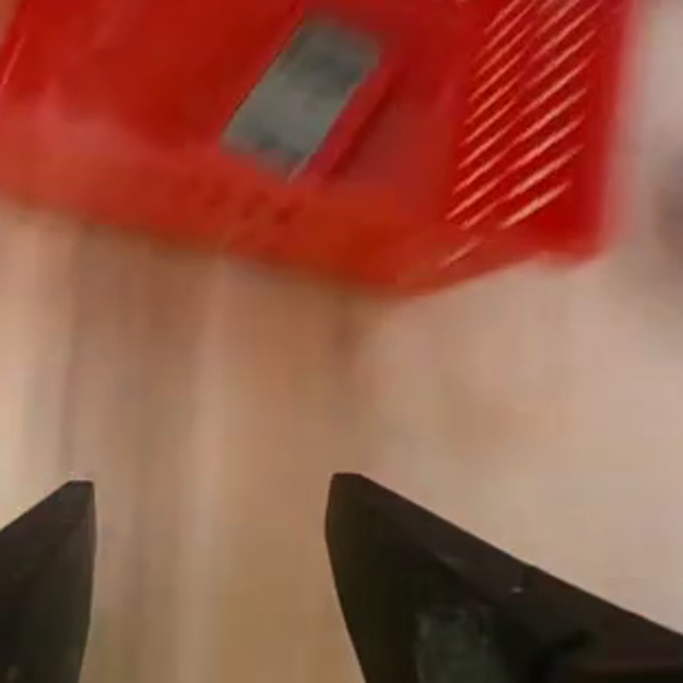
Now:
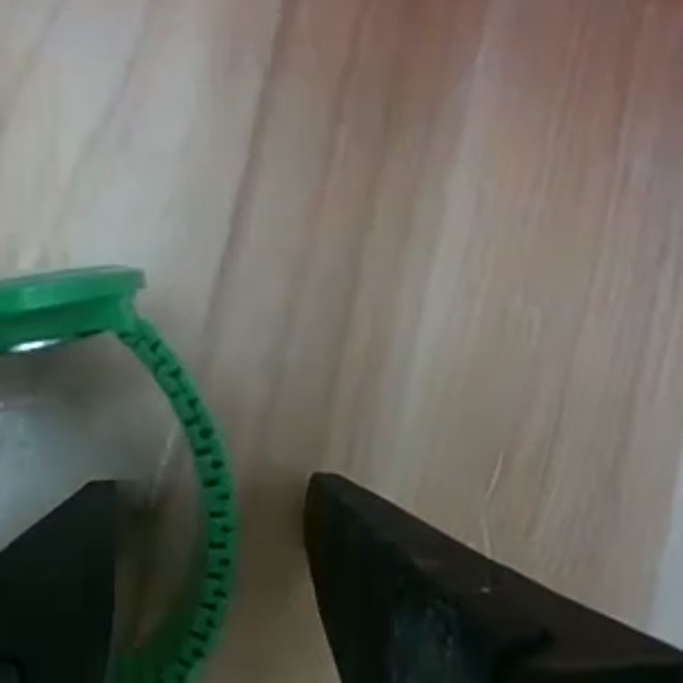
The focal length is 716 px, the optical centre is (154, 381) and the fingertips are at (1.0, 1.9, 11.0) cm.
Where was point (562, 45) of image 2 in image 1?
[254, 348]
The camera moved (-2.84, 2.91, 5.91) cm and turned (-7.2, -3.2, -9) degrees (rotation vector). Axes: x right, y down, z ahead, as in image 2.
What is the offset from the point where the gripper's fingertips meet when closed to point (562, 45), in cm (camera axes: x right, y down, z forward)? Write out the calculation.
Match in image 1: (254, 348)
Lens distortion: small
Without the rotation = (254, 348) rotated by (7.2, 3.2, 9) degrees = (308, 276)
Shift in x = 308 - 562 = -254 px
Pixels from centre = 308 - 154 = 154 px
Depth = (focal length · move right - pixels from centre · move ahead) / shift = (716 · (-2.84) - 154 · 5.91) / (-254) = (-2033.44 - 910.14) / (-254) = -2943.58 / (-254) = 11.6 cm
Right of the camera = (x - centre x) · depth / focal length = (562 - 154) · 11.6 / 716 = 6.6 cm
Down from the camera = (y - centre y) · depth / focal length = (45 - 381) · 11.6 / 716 = -5.4 cm
Offset = (right, down, depth) - fingertips = (6.6, -5.4, 11.6) - (1.0, 1.9, 11.0) = (5.6, -7.3, 0.6) cm
Is that point where the fingertips would close? no
